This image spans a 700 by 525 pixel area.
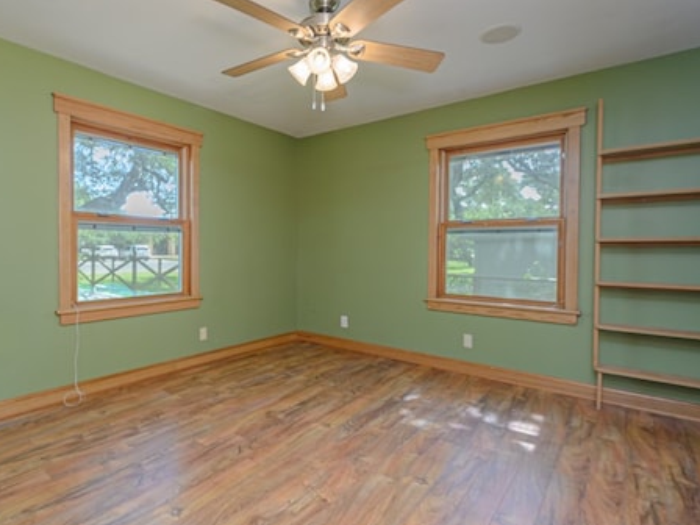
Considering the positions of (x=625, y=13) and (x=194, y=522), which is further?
(x=625, y=13)

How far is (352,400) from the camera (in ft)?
9.90

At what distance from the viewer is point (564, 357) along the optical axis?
135 inches

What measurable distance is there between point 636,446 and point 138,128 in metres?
4.23

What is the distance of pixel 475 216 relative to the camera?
387cm

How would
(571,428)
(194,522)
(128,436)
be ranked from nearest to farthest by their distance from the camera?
(194,522)
(128,436)
(571,428)

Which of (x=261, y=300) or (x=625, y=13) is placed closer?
(x=625, y=13)

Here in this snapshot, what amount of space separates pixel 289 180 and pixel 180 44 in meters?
2.34

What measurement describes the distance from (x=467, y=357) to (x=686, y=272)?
5.55 ft

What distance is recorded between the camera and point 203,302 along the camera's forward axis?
12.4 feet

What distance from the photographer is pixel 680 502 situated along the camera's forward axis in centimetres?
204

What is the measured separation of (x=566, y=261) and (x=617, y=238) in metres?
0.39

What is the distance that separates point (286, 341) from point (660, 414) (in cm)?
341

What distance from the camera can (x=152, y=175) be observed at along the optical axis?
132 inches

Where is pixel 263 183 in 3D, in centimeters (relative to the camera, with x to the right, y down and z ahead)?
(-104, -92, 440)

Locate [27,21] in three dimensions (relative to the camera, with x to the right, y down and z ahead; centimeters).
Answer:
(-202, -151, 215)

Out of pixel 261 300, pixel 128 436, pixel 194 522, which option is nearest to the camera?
pixel 194 522

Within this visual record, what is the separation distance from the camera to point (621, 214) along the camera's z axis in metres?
3.23

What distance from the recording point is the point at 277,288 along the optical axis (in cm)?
464

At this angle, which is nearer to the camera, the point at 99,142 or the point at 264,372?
the point at 99,142

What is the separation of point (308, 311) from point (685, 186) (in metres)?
3.59

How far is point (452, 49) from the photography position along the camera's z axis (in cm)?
281

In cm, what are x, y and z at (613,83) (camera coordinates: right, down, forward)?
(199, -138, 323)
